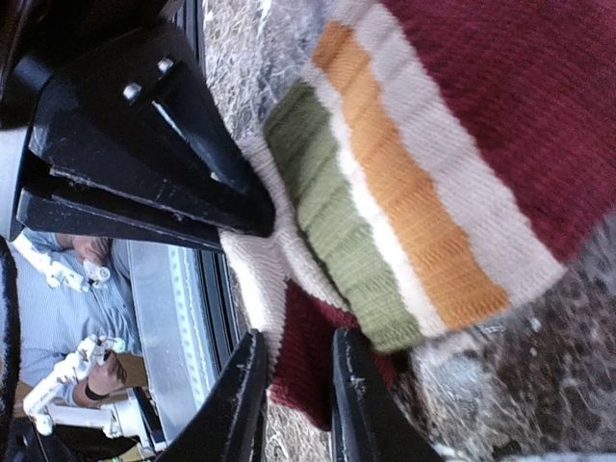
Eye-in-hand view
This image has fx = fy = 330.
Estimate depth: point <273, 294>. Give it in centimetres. 9.7 centimetres
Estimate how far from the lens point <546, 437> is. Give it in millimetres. 48 millimetres
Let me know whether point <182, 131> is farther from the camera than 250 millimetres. no
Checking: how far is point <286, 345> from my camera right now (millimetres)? 88 millimetres
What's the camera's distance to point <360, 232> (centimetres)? 7.8 centimetres
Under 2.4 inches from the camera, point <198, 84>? no
